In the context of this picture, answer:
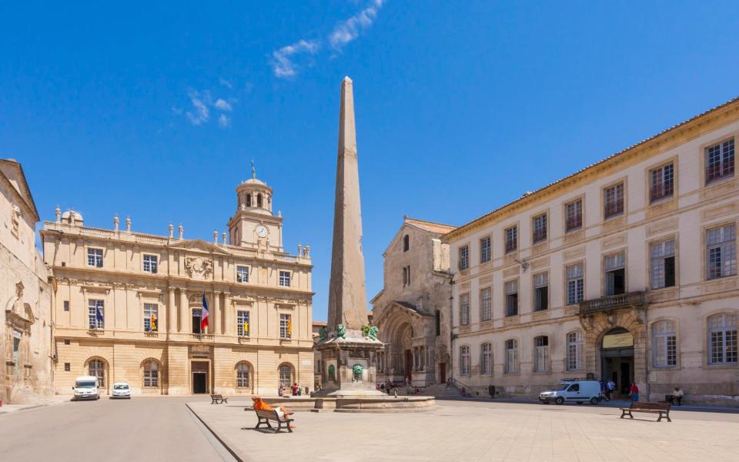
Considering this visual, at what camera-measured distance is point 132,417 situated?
22.5 m

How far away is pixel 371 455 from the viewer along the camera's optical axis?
10.6m

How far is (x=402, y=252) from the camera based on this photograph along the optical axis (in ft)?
173

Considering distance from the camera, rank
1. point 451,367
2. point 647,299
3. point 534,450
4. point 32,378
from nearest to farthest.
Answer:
1. point 534,450
2. point 647,299
3. point 32,378
4. point 451,367

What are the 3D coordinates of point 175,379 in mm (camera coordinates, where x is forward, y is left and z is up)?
(53812, 16120, -12338)

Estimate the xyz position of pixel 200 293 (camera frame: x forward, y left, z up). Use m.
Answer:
(56.88, 14.87, -5.52)

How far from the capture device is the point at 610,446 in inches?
472

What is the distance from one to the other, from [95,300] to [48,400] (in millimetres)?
14393

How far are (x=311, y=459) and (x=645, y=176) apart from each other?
25.4 m

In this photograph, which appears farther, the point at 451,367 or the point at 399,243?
the point at 399,243

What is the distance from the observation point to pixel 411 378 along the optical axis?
49750 mm

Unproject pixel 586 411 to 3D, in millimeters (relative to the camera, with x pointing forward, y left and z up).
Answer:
(24438, -8193, -6825)

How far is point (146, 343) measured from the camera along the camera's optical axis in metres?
53.6

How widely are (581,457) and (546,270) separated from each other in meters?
27.0

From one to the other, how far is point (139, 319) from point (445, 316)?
25.7 metres

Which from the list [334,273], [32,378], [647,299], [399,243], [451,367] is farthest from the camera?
[399,243]

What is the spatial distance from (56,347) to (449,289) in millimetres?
30118

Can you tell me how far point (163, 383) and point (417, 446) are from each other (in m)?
46.4

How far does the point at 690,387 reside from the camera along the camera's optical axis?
88.9 feet

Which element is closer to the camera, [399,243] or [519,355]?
[519,355]

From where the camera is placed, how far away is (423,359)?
4794cm

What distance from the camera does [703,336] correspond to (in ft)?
88.0
